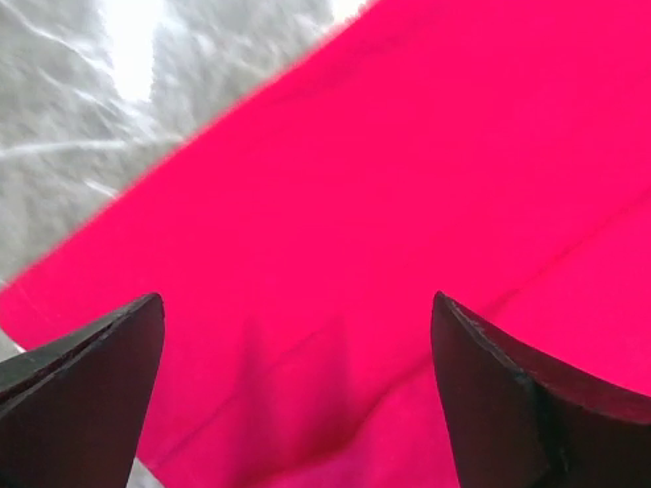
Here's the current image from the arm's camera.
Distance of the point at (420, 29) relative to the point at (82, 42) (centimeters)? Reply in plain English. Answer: approx 14.8 cm
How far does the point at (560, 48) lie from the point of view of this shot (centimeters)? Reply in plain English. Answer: I'd say 23.7 cm.
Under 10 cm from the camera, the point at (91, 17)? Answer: no
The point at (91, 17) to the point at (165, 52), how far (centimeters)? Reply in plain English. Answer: The distance is about 3.4 cm.
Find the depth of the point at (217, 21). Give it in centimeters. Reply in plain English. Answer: 22.4 cm or so.
